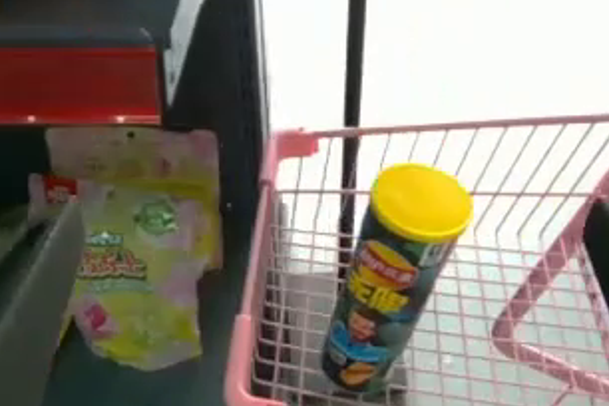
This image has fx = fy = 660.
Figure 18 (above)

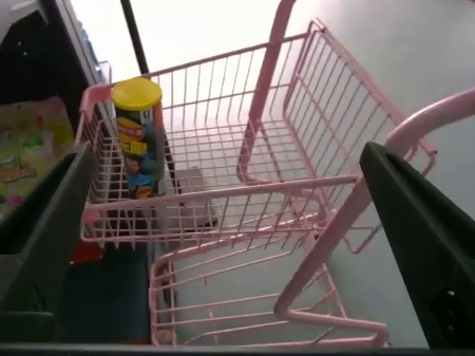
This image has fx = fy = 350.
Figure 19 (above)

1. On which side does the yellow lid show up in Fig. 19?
left
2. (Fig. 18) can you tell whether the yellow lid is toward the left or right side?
right
